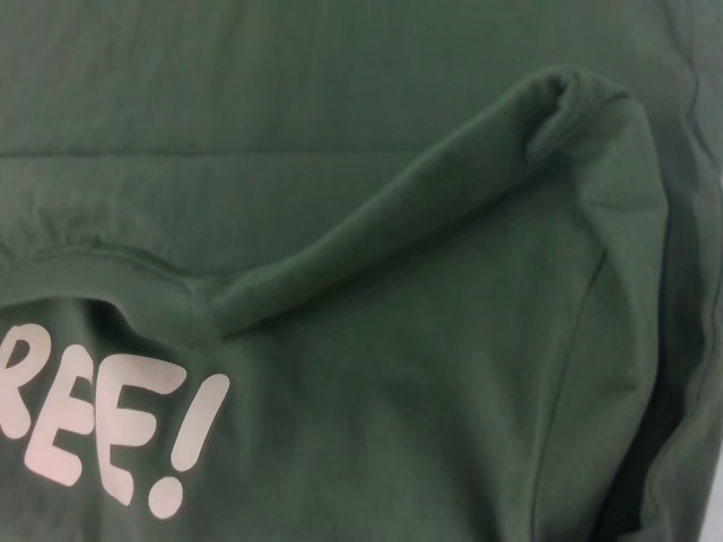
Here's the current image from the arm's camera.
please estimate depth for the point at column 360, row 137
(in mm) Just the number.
272

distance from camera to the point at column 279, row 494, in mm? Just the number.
235

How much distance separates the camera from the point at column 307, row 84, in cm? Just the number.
29.2

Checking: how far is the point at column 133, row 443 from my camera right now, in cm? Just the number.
26.5

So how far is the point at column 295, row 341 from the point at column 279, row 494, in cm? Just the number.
5.3

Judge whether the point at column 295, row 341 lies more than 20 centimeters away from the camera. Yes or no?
Yes

